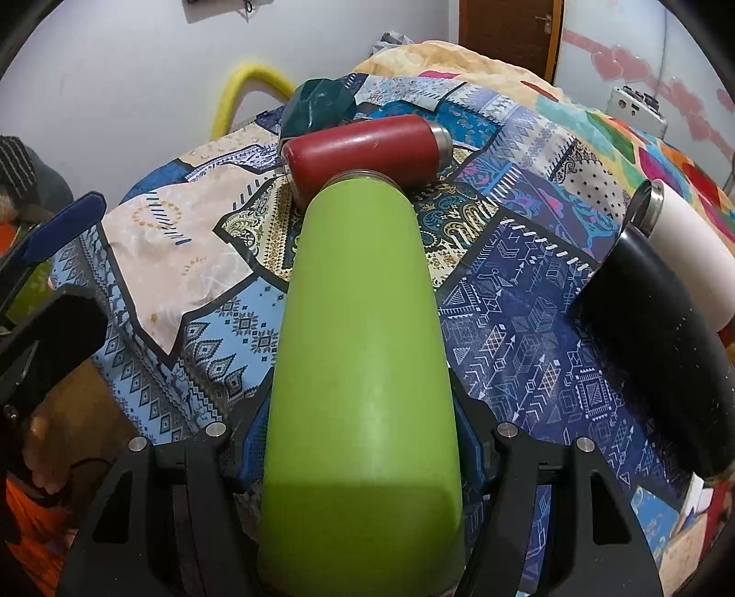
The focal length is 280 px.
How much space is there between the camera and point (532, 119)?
1.079ft

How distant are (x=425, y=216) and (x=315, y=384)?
158 mm

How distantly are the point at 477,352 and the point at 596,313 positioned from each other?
0.084 metres

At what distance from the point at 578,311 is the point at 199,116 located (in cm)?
130.5

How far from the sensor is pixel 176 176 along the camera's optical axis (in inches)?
15.45

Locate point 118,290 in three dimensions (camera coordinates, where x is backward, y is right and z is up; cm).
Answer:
(-16.9, -19.6, 1.2)

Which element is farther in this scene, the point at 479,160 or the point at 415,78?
the point at 415,78

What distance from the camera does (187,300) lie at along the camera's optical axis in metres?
0.156

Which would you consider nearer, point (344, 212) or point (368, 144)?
point (344, 212)

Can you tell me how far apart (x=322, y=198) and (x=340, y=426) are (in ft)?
0.348

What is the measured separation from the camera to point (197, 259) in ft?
0.629

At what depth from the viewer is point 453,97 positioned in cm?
38.2

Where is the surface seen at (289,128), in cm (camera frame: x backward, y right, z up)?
(-21.3, -6.3, 15.8)

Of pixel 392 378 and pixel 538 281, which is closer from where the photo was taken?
pixel 392 378

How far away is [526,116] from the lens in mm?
332

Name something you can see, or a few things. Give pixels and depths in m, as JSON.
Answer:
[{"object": "green cup", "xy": [363, 349], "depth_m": 0.080}]

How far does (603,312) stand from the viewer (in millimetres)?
118

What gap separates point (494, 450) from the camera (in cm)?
6.6
